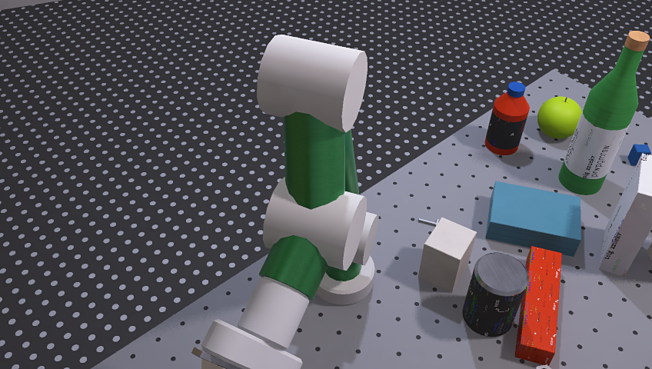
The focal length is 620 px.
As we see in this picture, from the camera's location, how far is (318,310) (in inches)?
36.73

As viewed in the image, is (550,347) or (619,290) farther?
(619,290)

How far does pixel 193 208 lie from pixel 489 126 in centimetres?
121.1

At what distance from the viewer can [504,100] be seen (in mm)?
1123

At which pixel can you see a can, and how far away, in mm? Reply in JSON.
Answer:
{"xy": [494, 294], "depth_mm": 830}

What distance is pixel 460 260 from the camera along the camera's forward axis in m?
0.91

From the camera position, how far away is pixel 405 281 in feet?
3.19

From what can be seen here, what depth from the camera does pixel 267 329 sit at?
56.0cm

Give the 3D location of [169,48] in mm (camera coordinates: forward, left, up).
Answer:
(2805, 707, 617)

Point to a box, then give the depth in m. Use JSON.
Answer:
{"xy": [447, 254], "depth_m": 0.909}

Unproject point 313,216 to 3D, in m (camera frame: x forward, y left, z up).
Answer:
(0.580, 0.012, -0.030)

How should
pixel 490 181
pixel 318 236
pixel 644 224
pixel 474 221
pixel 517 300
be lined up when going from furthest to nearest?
1. pixel 490 181
2. pixel 474 221
3. pixel 644 224
4. pixel 517 300
5. pixel 318 236

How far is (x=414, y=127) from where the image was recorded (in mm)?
2415

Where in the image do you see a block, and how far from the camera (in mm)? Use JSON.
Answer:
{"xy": [637, 152], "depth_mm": 1142}

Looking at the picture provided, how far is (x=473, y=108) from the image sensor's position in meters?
2.50

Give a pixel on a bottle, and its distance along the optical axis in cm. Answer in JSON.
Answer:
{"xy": [507, 121], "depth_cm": 112.8}

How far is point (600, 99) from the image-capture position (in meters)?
0.99

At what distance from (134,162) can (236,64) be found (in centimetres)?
70.2

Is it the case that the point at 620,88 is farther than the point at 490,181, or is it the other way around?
the point at 490,181

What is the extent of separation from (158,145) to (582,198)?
1646 mm

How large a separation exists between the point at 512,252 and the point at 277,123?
153.7cm
